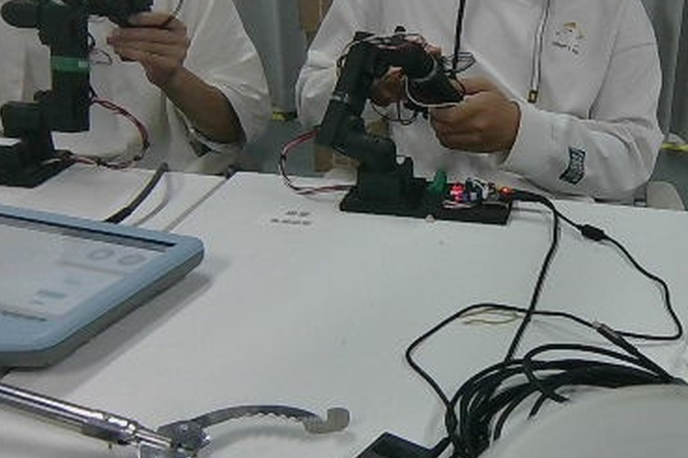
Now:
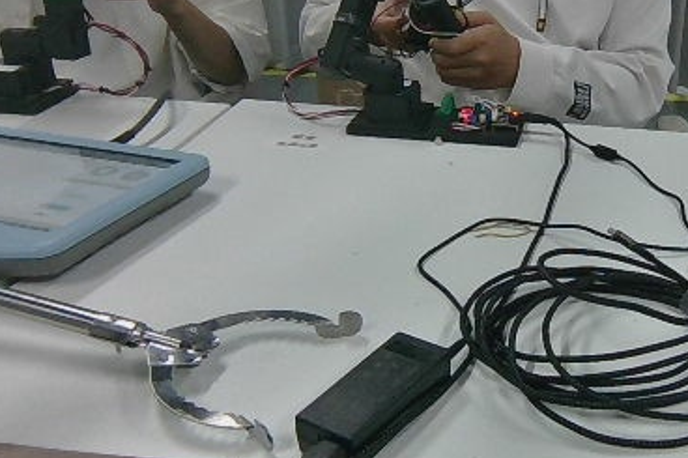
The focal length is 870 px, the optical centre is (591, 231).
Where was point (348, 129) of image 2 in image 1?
[342, 205]
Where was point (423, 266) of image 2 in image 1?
[411, 355]
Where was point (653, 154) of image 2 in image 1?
[639, 234]
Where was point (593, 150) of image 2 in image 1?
[581, 230]
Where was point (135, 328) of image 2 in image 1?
[127, 426]
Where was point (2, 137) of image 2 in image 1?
[1, 217]
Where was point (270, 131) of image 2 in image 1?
[264, 207]
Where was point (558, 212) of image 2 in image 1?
[544, 297]
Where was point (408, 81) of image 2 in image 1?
[401, 158]
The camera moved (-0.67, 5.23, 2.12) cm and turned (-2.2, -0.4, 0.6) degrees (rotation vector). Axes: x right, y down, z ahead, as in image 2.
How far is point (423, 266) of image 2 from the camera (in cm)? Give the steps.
Same point in image 1: (411, 355)
Lens distortion: small
Without the rotation = (411, 355) rotated by (2.2, 0.4, -0.6) degrees = (419, 323)
Shift in y = 323 - 266 = 57 px
Pixels from centre = 323 - 231 = 92 px
Depth = (focal length * move down - pixels from centre * move ahead) / shift = (870 * 5.23 - 92 * 2.12) / 57 = (4550.1 - 195.04) / 57 = 4355.06 / 57 = 76.4 cm
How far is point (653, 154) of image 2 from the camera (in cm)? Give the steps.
Same point in image 1: (639, 234)
Lens distortion: small
Without the rotation = (639, 234) rotated by (2.2, 0.4, -0.6) degrees = (645, 200)
Shift in y = 200 - 154 = 46 px
Pixels from centre = 200 - 231 = -31 px
Depth = (focal length * move down - pixels from centre * move ahead) / shift = (870 * 5.23 - (-31) * 2.12) / 46 = (4550.1 - (-65.72)) / 46 = 4615.82 / 46 = 100.3 cm
